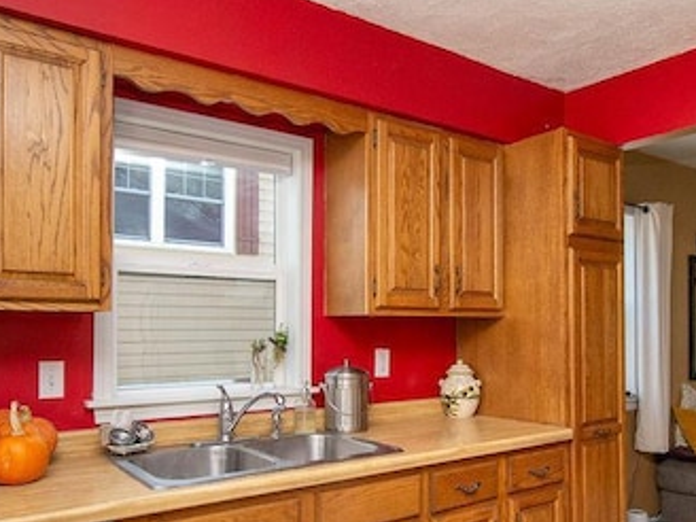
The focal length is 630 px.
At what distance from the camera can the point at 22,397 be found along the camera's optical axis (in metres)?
1.98

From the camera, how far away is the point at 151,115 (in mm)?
2319

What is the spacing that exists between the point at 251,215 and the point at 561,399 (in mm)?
1499

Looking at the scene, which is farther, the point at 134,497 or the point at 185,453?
the point at 185,453

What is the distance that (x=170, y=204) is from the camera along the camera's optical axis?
95.5 inches

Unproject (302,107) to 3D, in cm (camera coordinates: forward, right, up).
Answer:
(240, -17, 56)

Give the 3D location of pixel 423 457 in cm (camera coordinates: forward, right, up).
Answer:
(206, 25, -66)

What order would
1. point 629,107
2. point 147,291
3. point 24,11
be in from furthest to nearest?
1. point 629,107
2. point 147,291
3. point 24,11

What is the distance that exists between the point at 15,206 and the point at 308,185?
3.93ft

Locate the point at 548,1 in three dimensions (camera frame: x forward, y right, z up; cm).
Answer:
(243, 75, 96)

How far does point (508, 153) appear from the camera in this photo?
2.92 m

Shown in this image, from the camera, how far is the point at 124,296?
2.28 meters

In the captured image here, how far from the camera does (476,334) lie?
118 inches

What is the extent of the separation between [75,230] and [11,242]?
17 centimetres

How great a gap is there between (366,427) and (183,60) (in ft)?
4.96

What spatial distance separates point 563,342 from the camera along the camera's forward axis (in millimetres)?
2602

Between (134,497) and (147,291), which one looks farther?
(147,291)

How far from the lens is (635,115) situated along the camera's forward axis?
2.99 m

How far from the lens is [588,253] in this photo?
273cm

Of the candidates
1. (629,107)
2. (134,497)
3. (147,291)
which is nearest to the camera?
(134,497)

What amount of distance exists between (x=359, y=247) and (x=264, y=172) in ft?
1.68

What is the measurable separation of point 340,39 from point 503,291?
1.28 metres

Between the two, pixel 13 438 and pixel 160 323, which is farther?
pixel 160 323
